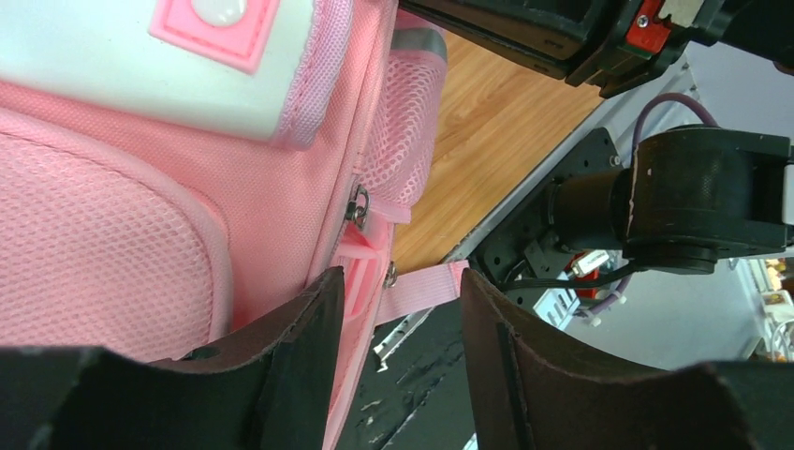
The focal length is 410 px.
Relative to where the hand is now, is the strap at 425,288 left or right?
Right
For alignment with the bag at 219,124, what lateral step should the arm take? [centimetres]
4.9 centimetres left
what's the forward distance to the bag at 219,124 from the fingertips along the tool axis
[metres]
0.011 metres
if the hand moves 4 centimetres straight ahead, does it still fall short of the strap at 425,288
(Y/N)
Y
